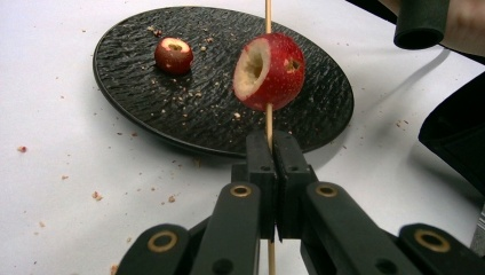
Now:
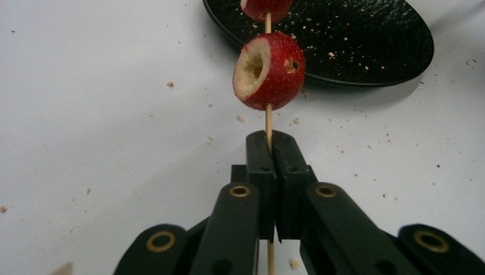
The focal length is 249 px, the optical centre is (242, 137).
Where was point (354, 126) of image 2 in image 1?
hidden
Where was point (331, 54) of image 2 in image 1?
[237, 115]
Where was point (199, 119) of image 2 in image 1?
[40, 197]
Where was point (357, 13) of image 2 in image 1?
hidden
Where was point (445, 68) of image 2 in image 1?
[374, 130]
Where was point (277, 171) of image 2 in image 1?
on the gripper
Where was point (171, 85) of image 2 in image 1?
[24, 150]
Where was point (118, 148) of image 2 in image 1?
out of view
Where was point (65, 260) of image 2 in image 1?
out of view
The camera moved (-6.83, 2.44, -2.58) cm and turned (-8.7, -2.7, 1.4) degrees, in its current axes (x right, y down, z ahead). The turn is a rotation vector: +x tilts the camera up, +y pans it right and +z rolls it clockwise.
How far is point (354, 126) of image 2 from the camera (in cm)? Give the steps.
Same point in image 1: hidden, so can't triangulate
Depth by eye: about 17.4 cm
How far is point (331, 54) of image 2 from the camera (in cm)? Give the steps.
Same point in image 1: (237, 115)
Lens distortion: small
Corrected for the turn = (237, 115) rotated by (8.7, 2.7, -1.4) degrees = (248, 76)
Disparity in x = 248 - 331 = -83 px
Pixels from centre = 248 - 242 = 6 px
Depth = (focal length * move right - pixels from centre * move ahead) / disparity = (249 * (-6.83) - 6 * (-2.58)) / (-83) = (-1700.67 - (-15.48)) / (-83) = -1685.19 / (-83) = 20.3 cm
